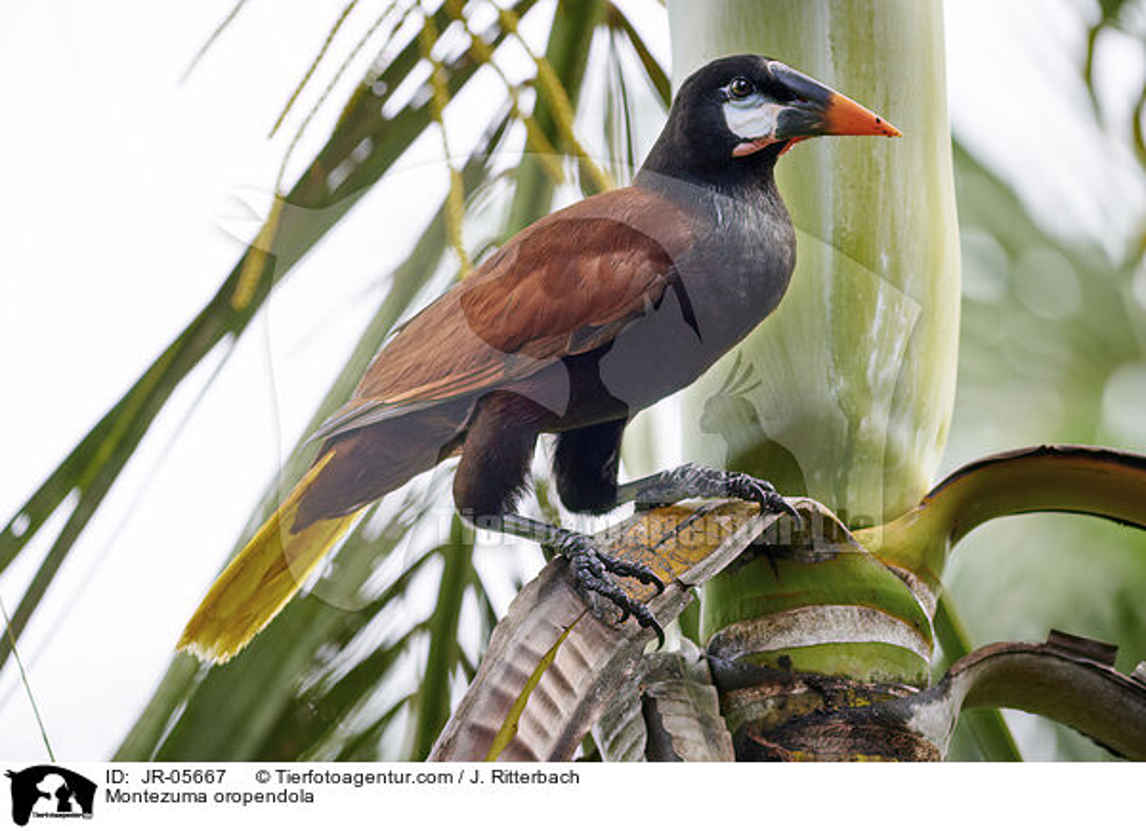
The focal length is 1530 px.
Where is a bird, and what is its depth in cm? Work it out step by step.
Location: (568, 352)
Edges: (201, 656), (848, 100)
Span in pixels = √((848 − 201)² + (656 − 100)²) = 853 px
True span ≈ 40.0 cm
Distance = focal length × true span ÷ span in pixels = 1530 × 40.0 ÷ 853 = 71.7 cm
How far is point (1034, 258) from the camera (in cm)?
82.9
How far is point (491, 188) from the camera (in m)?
0.775
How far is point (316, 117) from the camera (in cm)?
78.7
